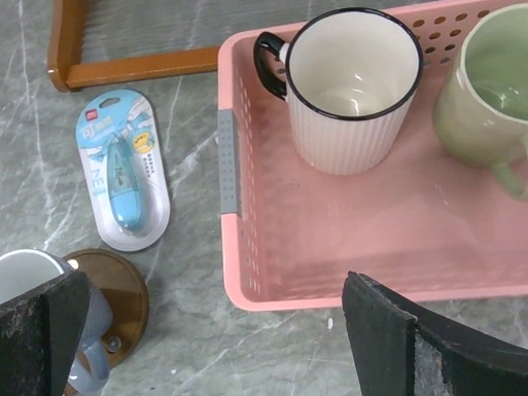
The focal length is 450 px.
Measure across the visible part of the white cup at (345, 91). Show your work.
Real size ~ 8.9 cm
Edge pixels: (289, 109), (421, 68)
Size in the image = sqrt((421 - 289)**2 + (109 - 68)**2) = 138 px
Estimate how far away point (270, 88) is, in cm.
36.6
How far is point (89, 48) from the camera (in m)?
0.464
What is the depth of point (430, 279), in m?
0.337
